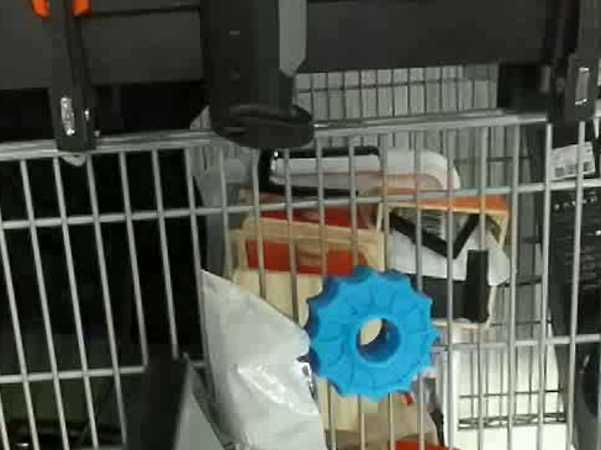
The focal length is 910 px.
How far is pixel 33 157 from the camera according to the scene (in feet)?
1.798

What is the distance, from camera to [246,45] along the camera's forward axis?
460 mm

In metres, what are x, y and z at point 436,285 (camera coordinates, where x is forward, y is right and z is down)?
(0.577, 0.086, 0.039)

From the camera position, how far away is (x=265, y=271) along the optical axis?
1.889ft

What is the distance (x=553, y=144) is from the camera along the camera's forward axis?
1.745 ft

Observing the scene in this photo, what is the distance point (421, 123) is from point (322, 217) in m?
0.083

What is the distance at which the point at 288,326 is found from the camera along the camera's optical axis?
1.701ft

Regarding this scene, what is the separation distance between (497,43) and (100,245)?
0.871 ft

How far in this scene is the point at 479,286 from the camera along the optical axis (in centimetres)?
57.8

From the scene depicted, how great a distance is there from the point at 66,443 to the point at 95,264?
127 millimetres

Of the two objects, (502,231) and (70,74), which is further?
(502,231)

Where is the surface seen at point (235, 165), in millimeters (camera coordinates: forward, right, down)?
(583, -42, -37)

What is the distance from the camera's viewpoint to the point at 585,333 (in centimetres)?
60.8

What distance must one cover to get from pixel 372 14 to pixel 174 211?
168 millimetres

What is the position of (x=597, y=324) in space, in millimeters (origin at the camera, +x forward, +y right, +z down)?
(616, 202, 68)

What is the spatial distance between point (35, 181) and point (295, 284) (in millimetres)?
175

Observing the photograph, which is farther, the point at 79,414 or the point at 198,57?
the point at 79,414

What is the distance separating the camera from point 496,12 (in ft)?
1.646

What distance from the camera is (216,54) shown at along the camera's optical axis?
0.467 meters

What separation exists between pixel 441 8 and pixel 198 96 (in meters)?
0.165

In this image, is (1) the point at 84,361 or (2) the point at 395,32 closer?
(2) the point at 395,32
